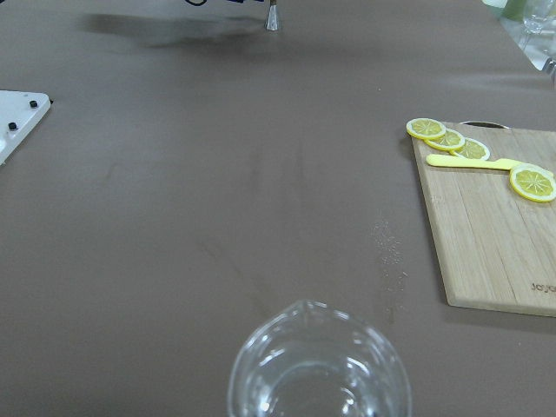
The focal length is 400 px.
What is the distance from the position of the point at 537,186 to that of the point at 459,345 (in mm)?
264

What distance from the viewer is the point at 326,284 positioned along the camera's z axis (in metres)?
0.431

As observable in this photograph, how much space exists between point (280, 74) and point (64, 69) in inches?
15.45

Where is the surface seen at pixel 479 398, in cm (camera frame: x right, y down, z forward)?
(17.8, 16.9, 35.4)

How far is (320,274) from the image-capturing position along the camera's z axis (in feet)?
1.444

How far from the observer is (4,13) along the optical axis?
896 mm

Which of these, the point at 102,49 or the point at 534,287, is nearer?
the point at 534,287

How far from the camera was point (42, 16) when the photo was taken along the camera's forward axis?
895 mm

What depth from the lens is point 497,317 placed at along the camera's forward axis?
41.2cm

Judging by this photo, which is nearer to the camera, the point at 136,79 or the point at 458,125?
the point at 458,125

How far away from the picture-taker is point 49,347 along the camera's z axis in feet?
1.208

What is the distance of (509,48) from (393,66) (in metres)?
0.304

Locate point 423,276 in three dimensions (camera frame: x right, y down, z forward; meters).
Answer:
(0.160, 0.077, 0.444)

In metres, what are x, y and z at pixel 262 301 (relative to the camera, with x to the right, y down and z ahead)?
(-0.017, 0.097, 0.413)

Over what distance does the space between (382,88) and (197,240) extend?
18.52 inches

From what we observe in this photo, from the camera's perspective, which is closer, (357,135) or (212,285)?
(212,285)

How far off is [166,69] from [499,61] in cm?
68.0

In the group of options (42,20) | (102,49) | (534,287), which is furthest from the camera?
(42,20)

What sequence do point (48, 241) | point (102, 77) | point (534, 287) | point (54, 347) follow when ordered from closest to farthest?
1. point (54, 347)
2. point (534, 287)
3. point (48, 241)
4. point (102, 77)

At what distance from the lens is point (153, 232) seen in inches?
18.50

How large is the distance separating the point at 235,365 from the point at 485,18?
1.058 metres

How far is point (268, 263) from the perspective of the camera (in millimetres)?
446

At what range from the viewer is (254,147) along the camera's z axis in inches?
23.41
